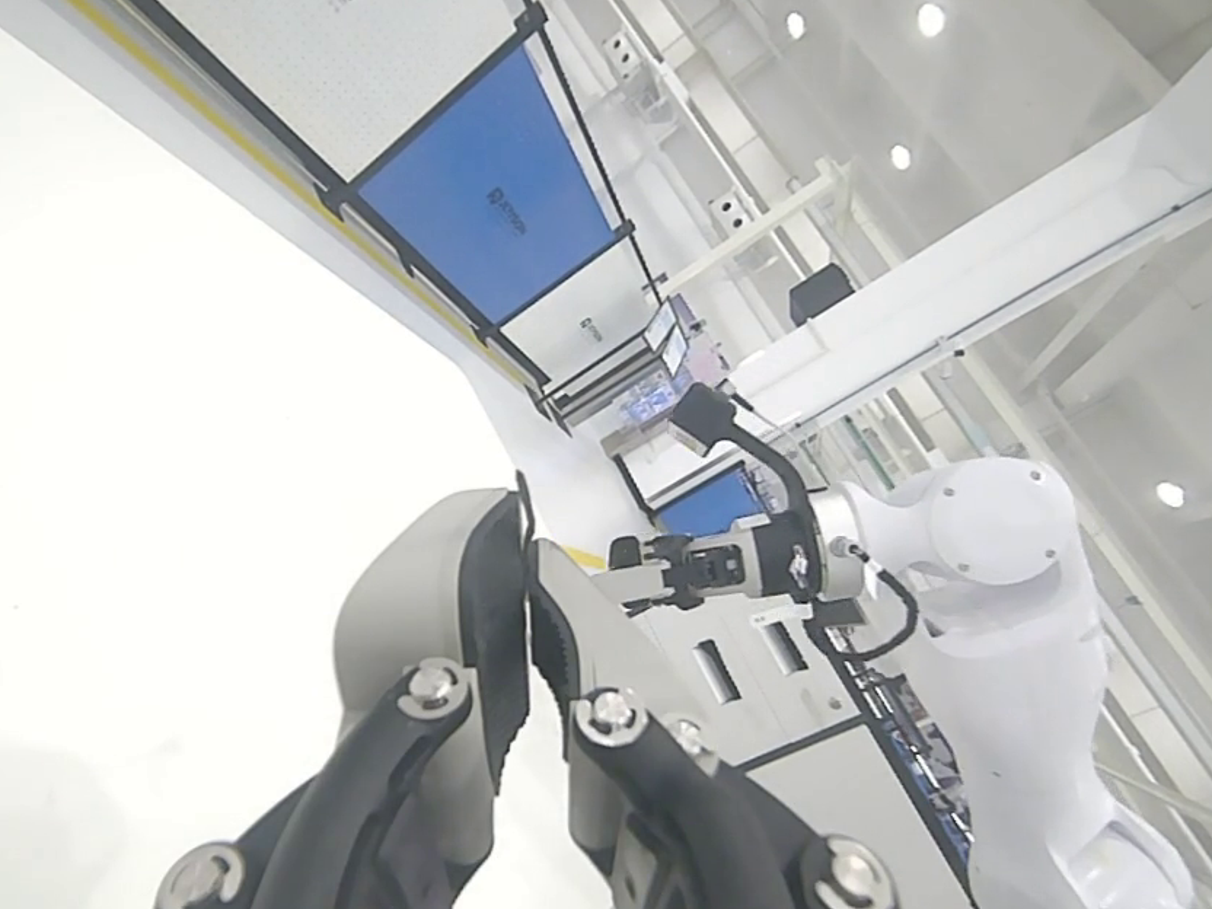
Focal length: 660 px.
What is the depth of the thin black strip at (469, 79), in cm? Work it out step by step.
Real span ≈ 87.0 cm
Edges: (355, 190), (544, 8)
Apparent span = √((544 - 355)² + (190 - 8)²) = 262 px
Depth = focal length × real span / apparent span = 660 × 87.0 / 262 = 219.2 cm
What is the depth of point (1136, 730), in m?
4.550
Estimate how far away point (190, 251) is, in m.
0.403
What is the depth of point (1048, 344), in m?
4.158
